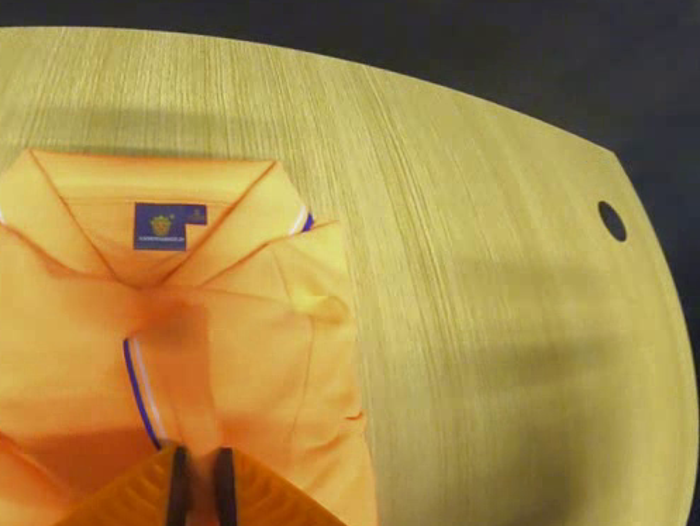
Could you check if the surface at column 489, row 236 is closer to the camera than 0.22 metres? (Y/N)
N

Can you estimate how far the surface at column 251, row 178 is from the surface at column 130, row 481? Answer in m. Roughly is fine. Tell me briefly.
0.20 metres or so.

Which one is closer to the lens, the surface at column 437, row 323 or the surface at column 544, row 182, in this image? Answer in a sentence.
The nearer one is the surface at column 437, row 323.

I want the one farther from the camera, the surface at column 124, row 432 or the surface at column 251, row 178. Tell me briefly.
Looks like the surface at column 251, row 178.

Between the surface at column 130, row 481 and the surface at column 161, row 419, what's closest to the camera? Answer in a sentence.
The closer one is the surface at column 130, row 481.

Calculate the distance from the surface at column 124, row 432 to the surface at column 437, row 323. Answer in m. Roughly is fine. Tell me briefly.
0.20 metres

